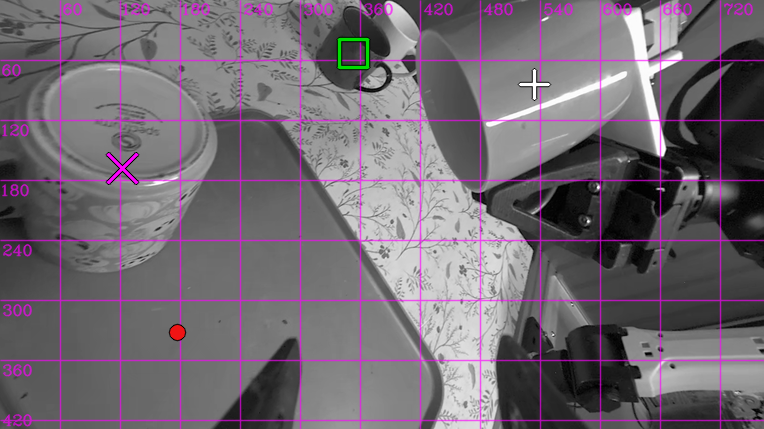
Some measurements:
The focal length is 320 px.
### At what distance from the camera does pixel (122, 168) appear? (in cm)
16.4cm, roughly.

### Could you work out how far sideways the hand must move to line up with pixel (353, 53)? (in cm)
5.9cm left.

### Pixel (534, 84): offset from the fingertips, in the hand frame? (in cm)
Move 6.1cm right, 5.7cm up and 7.9cm forward.

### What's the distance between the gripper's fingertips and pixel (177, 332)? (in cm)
Something like 22.8cm.

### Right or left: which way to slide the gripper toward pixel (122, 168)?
left

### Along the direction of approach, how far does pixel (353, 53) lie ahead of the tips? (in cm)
43.3cm along the approach axis.

